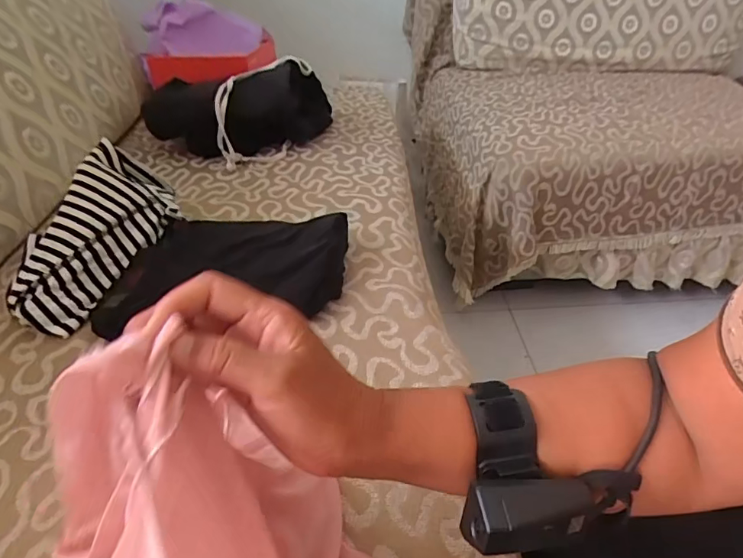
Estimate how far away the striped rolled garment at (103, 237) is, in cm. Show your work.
Opposite edges: (140, 162), (20, 322)
Real span ≈ 23.8 cm
Span in the image = √((140 - 20)² + (322 - 162)²) = 200 px
Focal length ≈ 480 px
Distance = focal length · real span / span in the image = 480 · 23.8 / 200 = 57.1 cm
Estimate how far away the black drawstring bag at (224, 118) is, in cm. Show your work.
Opposite edges: (150, 133), (326, 95)
Real span ≈ 31.0 cm
Span in the image = √((326 - 150)² + (133 - 95)²) = 180 px
Distance = focal length · real span / span in the image = 480 · 31.0 / 180 = 82.7 cm
